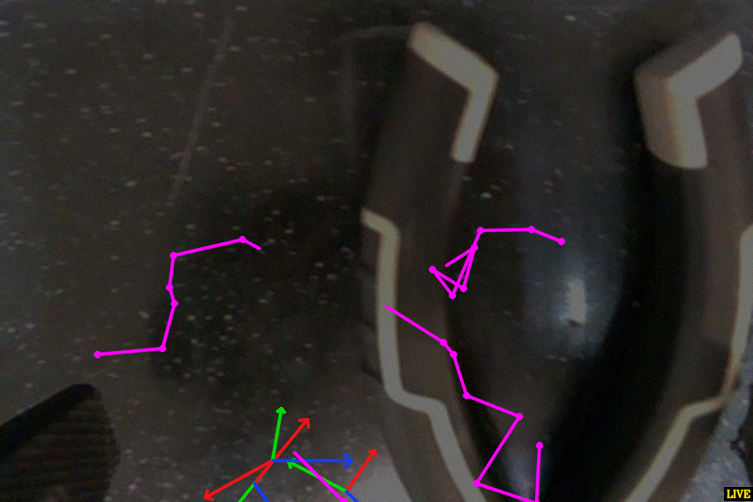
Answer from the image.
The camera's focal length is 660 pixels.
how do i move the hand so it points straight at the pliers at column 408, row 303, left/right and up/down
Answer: 0 cm left, 2 cm up
